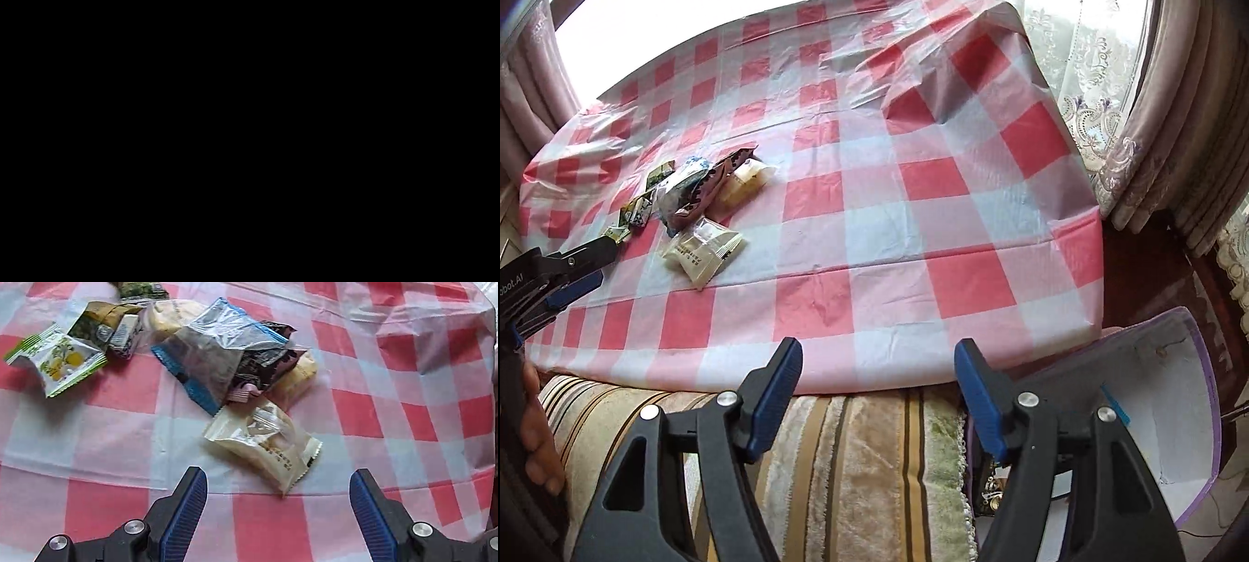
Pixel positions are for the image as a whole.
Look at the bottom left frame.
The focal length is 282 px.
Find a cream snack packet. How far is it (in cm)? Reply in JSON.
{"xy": [265, 442], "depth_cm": 19.9}
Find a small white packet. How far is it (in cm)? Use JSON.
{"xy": [126, 333], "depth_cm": 19.2}
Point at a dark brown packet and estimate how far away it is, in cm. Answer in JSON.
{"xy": [265, 358], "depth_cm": 22.4}
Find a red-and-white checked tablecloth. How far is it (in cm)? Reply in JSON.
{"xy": [108, 509], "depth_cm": 14.3}
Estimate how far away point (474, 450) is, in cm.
33.0
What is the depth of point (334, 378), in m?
0.303
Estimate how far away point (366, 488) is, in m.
0.097
